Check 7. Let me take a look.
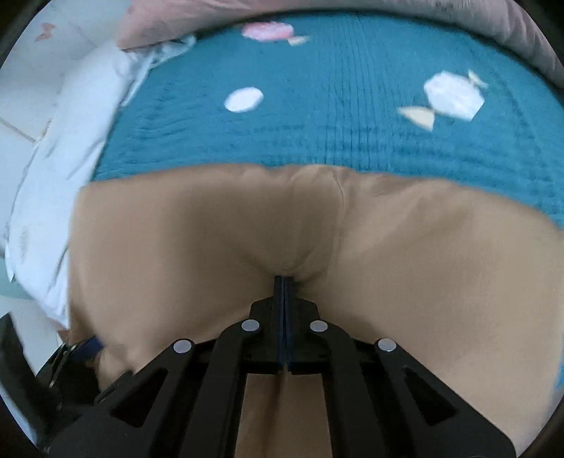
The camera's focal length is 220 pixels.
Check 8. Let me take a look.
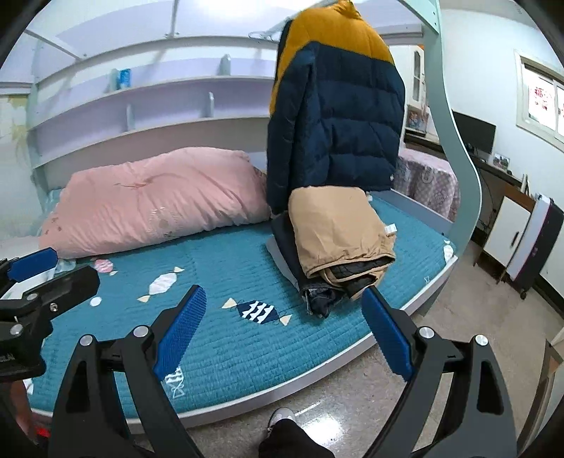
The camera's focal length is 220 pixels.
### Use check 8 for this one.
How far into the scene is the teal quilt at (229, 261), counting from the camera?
approx. 64.9 cm

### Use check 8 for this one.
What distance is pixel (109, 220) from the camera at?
approx. 56.7 cm

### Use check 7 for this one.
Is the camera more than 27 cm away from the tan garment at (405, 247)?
nope

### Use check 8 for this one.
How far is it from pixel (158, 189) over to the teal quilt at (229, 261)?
approx. 35.7 cm

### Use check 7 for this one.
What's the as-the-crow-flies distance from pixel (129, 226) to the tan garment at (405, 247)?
approx. 19.9 cm

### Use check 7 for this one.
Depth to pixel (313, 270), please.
approx. 11.8 cm

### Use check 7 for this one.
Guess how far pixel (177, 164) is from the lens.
approx. 20.6 cm

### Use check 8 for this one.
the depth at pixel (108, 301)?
approx. 45.4 cm

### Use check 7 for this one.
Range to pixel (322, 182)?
approx. 12.4 cm

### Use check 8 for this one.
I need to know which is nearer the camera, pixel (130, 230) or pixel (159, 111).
pixel (130, 230)

